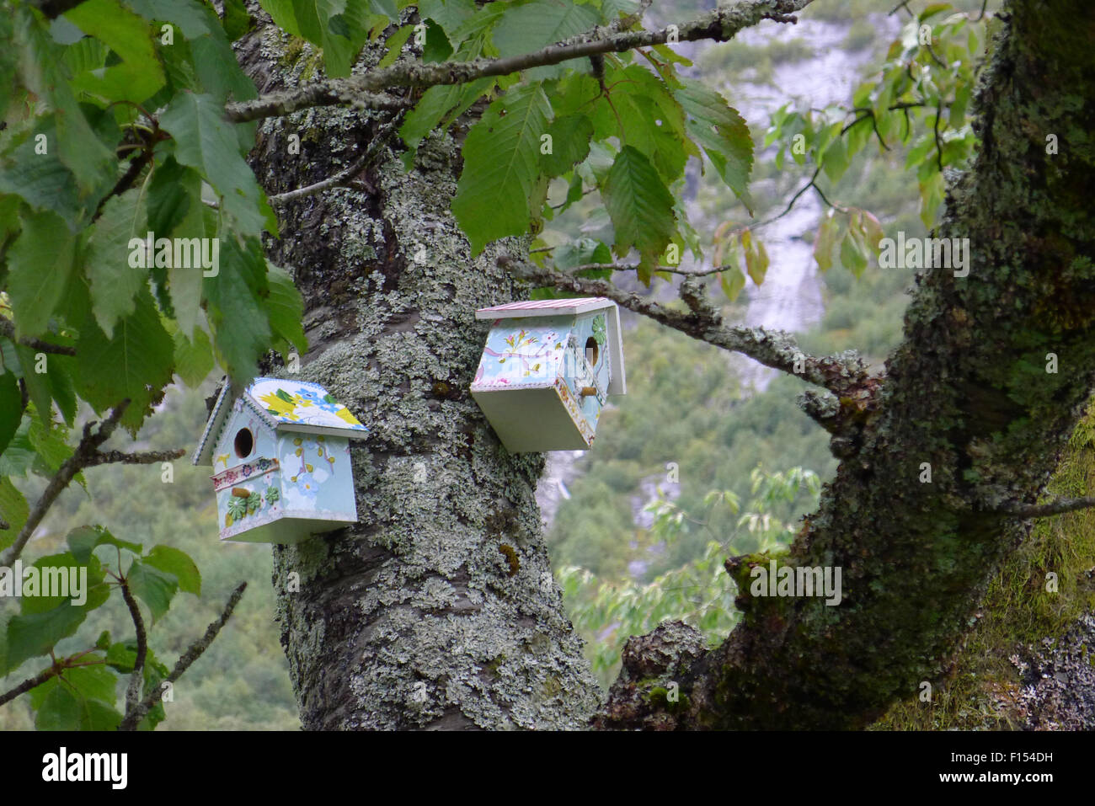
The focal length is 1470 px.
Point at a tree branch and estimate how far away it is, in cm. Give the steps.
Position in the image: (715, 330)
Opposite edges: (499, 258), (876, 379)
Size in the image = sqrt((876 - 499)^2 + (379 - 258)^2) = 396 px
True size ≈ 32.9 cm
Depth = focal length * true size / size in the image = 1470 * 32.9 / 396 = 122.1 cm
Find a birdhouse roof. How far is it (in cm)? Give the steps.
Position in the image: (280, 411)
Opposite edges: (210, 418), (346, 408)
Size in the image = sqrt((346 - 210)^2 + (418 - 408)^2) = 136 px
True size ≈ 13.3 cm
Depth = focal length * true size / size in the image = 1470 * 13.3 / 136 = 143.8 cm
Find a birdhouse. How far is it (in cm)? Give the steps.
Position in the image: (280, 461)
Opposite edges: (269, 378), (291, 542)
Size in the image = sqrt((291 - 269)^2 + (542 - 378)^2) = 165 px
True size ≈ 16.1 cm
Depth = focal length * true size / size in the image = 1470 * 16.1 / 165 = 143.4 cm
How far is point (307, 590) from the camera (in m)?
1.391
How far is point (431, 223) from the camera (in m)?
1.497
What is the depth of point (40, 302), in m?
0.957
